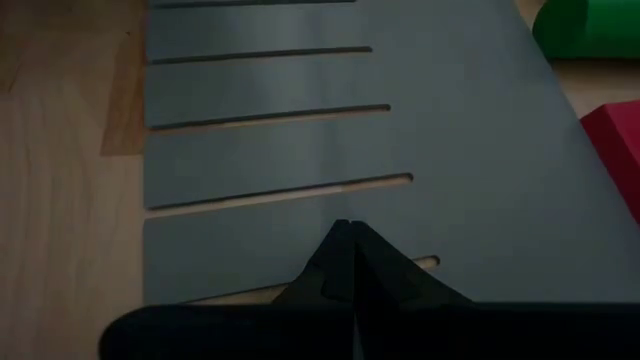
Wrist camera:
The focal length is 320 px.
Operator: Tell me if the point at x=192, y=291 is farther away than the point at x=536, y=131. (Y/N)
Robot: N
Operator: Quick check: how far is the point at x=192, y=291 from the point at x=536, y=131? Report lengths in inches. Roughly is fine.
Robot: 5 inches
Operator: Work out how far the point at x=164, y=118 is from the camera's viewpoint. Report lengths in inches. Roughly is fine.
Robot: 4 inches
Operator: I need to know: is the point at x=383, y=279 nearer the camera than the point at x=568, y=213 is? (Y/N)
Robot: Y
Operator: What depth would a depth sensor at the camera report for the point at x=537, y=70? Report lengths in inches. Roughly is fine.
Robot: 5 inches
